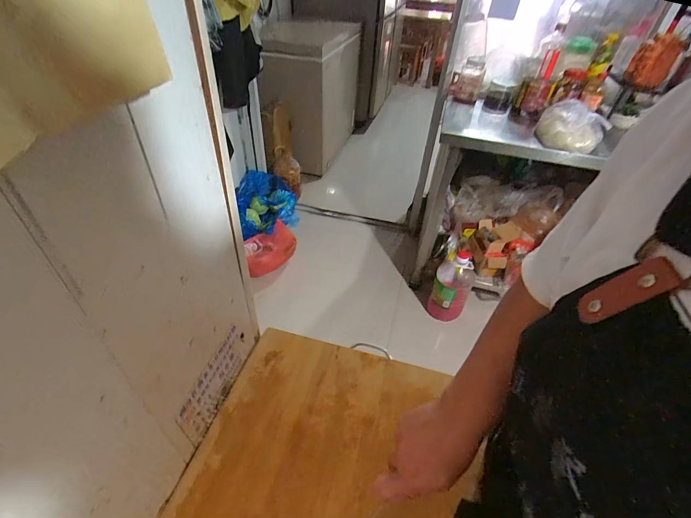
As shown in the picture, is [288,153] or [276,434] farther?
[288,153]

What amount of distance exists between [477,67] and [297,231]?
1.12 meters

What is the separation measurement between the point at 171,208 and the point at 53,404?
0.18m

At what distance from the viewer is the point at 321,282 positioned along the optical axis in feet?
5.90

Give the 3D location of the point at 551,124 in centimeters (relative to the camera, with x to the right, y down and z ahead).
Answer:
(65.0, -42.6, 108.2)

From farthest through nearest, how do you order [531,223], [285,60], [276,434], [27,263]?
[285,60]
[531,223]
[276,434]
[27,263]

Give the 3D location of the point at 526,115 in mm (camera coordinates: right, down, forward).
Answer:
(661, -525, 1253)

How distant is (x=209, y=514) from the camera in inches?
16.36

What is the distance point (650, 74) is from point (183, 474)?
1576 mm

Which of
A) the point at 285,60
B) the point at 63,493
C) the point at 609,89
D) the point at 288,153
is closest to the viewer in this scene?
the point at 63,493

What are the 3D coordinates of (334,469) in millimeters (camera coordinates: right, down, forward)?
(-15, 282, 459)

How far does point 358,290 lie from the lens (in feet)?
5.92

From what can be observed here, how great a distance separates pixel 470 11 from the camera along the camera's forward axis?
1.25m

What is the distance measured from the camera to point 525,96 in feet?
4.02

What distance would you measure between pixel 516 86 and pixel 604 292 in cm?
124.7

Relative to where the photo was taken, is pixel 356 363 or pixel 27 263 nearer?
pixel 27 263

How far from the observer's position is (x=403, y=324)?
1775 millimetres

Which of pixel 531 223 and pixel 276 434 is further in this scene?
pixel 531 223

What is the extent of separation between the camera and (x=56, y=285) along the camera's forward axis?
0.746ft

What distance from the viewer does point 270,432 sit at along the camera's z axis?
48.9 cm

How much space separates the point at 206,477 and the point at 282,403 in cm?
13.0

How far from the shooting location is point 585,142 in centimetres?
104.2

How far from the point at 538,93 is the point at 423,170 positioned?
0.69 m
